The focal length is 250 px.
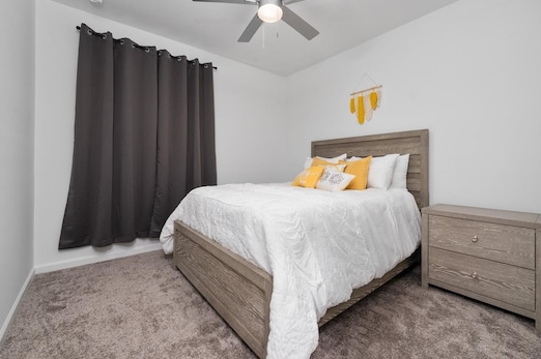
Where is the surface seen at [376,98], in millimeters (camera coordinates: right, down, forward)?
(1210, -926, 2765)

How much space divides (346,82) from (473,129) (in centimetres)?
151

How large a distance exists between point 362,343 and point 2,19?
107 inches

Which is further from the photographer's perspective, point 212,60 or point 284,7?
point 212,60

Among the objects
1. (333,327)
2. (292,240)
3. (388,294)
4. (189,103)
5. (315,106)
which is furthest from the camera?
(315,106)

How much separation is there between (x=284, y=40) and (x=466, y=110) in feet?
6.58

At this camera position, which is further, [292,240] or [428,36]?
[428,36]

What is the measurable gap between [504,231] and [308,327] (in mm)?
1451

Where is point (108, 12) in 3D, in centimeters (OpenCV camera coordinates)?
(-160, -165, 238)

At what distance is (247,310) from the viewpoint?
1.34 metres

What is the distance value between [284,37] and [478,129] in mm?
2139

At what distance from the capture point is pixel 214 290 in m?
1.65

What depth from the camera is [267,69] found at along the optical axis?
376cm

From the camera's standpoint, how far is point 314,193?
73.3 inches

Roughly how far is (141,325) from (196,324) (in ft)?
1.09

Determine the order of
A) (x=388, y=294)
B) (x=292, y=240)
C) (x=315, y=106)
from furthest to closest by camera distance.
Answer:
(x=315, y=106) > (x=388, y=294) > (x=292, y=240)

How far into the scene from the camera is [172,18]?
2.44 meters

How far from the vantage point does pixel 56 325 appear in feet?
5.01

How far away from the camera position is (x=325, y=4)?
2192 mm

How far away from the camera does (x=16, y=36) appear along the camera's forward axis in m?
1.61

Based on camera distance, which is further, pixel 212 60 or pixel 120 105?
pixel 212 60

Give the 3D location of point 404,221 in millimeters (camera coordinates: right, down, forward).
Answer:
(1115, 349, 2050)

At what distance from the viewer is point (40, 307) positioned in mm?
1694
